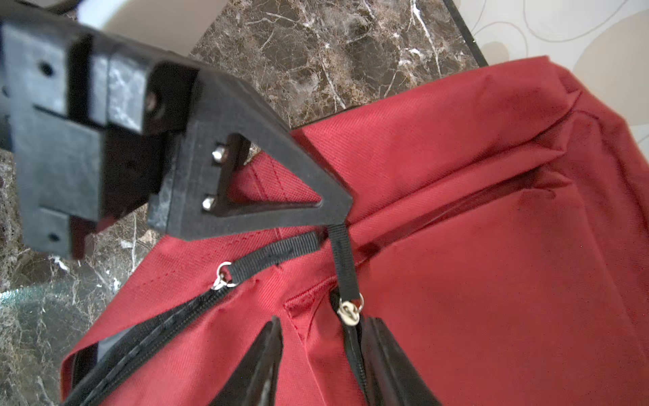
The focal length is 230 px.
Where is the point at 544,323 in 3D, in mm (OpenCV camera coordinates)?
(135, 69, 137)

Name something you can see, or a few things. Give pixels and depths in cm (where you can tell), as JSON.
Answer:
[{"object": "slider", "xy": [349, 313], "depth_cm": 11.6}, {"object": "backpack", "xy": [491, 253]}, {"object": "pull straps", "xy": [342, 262], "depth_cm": 11.8}]

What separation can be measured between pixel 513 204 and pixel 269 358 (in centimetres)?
17.1

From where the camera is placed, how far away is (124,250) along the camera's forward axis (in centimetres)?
26.3

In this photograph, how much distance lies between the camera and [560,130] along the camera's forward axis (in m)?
0.134

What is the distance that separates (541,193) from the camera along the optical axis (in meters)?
0.150

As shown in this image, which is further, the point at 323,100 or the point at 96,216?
the point at 323,100

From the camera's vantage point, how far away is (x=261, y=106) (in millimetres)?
104

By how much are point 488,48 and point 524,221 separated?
337 millimetres

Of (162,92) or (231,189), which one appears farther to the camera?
(231,189)

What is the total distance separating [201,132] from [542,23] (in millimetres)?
433

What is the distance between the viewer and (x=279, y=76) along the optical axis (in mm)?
314

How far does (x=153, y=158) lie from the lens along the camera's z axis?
0.083 m

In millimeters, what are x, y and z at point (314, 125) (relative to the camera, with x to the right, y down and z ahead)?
(-4, -34, 109)

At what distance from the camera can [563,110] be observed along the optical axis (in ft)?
0.421

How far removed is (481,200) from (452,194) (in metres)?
0.034

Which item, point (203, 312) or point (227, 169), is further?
point (203, 312)

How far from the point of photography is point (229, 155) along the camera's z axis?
3.73 inches
